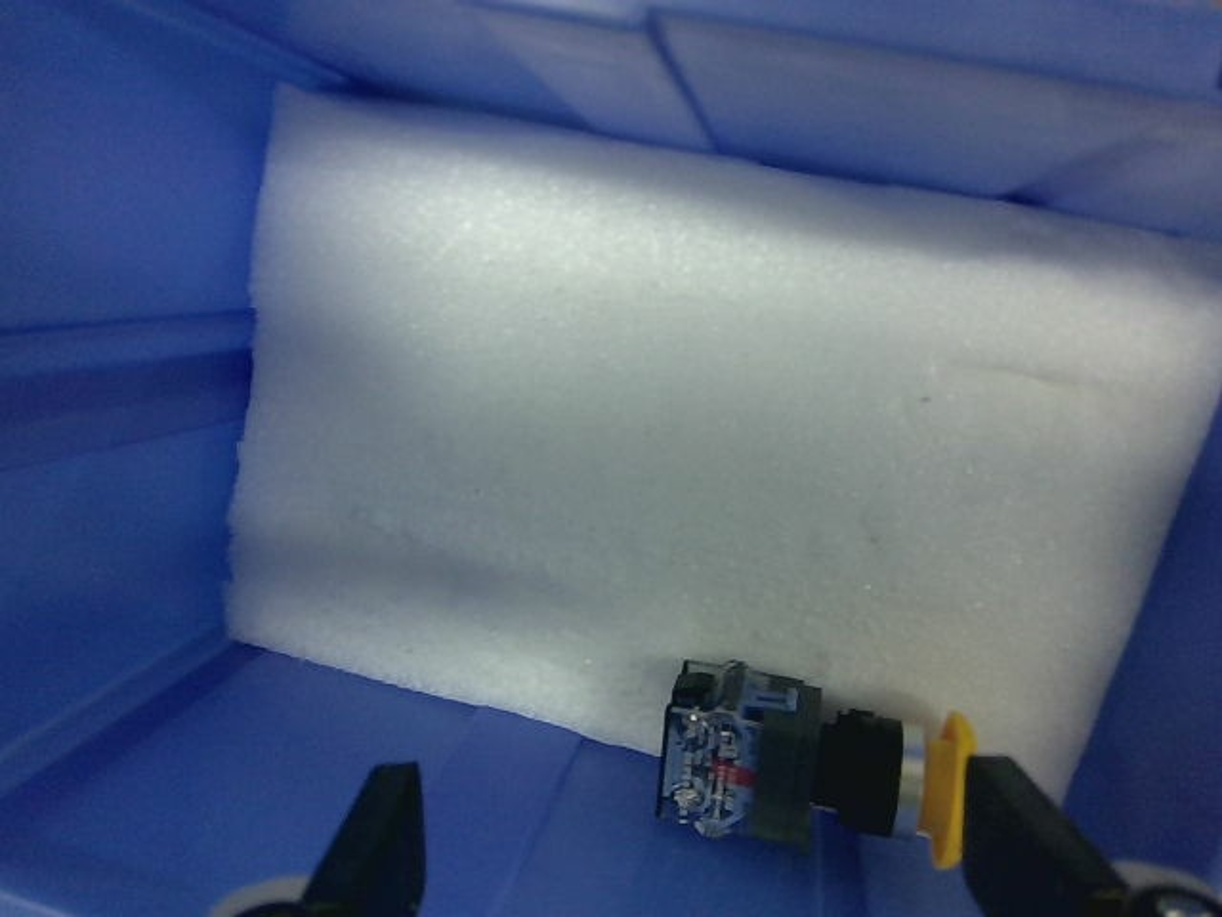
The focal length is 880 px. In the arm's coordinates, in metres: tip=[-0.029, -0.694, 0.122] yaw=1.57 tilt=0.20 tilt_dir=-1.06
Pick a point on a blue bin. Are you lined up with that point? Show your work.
Blue bin: at (184, 765)
Spot straight below the gripper: (718, 600)
Gap right in the picture ≈ -0.129 m
Gap up in the picture ≈ -0.029 m
Picture right, in the arm's axes = (cos(yaw), sin(yaw)) = (cos(1.57), sin(1.57)) = (0.001, 1.000)
Picture up, in the arm's axes = (-sin(yaw), cos(yaw)) = (-1.000, 0.001)
Move = gap right × picture right + gap up × picture up = -0.129 × (0.001, 1.000) + (-0.029) × (-1.000, 0.001) = (0.029, -0.129) m
Goal = tip + move = (-0.029, -0.694) + (0.029, -0.129) = (0.000, -0.823) m
Distance to move = √(0.029² + (-0.129)²) = 0.132 m
Lined up (within 0.02 m)? 0.132 ≥ 0.02, so no
